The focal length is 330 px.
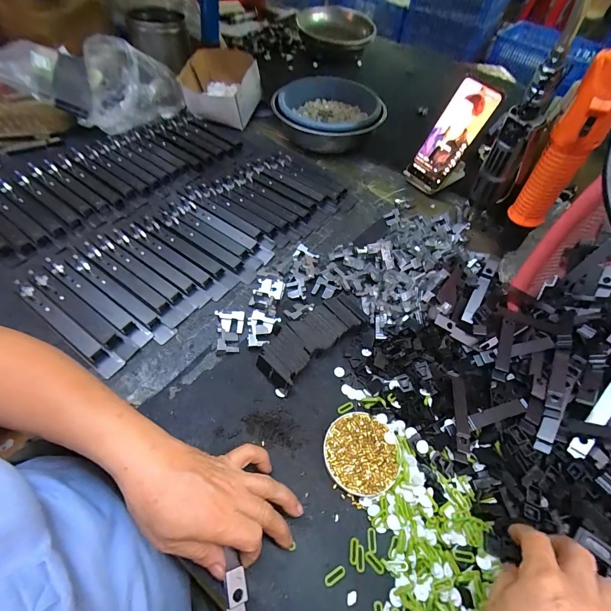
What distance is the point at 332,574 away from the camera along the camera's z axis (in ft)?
0.90

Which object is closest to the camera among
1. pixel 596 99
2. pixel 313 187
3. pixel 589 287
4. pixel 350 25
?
pixel 596 99

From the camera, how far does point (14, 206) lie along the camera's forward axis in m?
0.49

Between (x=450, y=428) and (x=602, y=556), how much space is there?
0.487 ft

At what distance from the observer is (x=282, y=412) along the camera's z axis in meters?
0.35

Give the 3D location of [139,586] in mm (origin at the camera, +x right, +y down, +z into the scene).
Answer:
(-146, 247, 287)

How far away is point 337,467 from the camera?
317mm

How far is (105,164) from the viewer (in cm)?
56.5

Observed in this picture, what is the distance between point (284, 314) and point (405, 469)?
0.22 meters

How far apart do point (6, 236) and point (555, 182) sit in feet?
2.32

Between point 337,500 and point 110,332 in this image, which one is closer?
point 337,500

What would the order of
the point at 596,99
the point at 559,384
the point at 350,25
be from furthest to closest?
the point at 350,25 → the point at 559,384 → the point at 596,99

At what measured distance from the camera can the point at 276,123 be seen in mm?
668

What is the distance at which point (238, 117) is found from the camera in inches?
26.16

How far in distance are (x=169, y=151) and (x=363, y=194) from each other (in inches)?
14.52

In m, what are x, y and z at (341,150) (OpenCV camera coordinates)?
(0.069, -0.297, 0.627)

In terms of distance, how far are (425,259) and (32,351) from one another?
44.7cm

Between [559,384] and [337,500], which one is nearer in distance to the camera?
[337,500]

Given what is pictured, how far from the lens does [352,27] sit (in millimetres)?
939

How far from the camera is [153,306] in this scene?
1.342 ft

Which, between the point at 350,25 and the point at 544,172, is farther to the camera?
the point at 350,25

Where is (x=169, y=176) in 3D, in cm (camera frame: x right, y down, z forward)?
(-23.4, -22.1, 56.2)

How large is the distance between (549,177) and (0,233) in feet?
2.33
